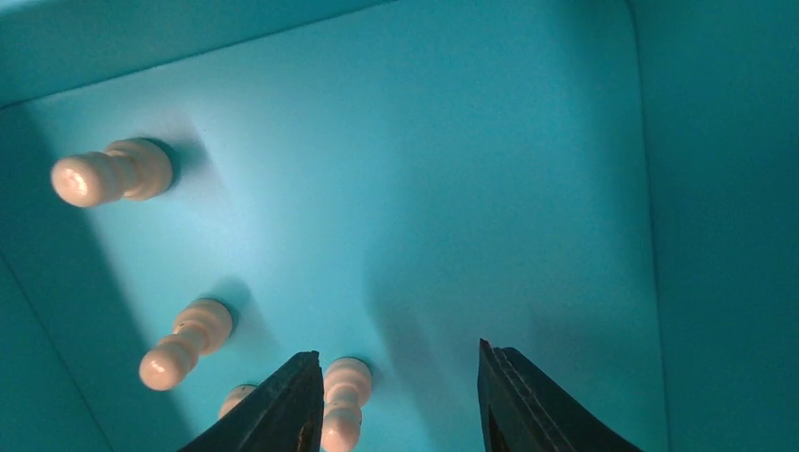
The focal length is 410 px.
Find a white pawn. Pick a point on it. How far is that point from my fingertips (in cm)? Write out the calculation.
Where the fingertips would meet: at (409, 373), depth ≈ 9.5 cm
White pawn: at (95, 178), depth ≈ 8.6 cm
Forward = object depth − fingertip depth = 8.6 − 9.5 = -0.9 cm
Right of the fingertips ≈ -6.7 cm
Down from the fingertips ≈ -4.5 cm
Total distance = √(forward² + right² + down²) = √((-0.9)² + (-6.7)² + (-4.5)²) = 8.1 cm
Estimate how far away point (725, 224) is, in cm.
8.7
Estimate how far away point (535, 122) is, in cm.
10.9
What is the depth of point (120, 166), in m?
0.093
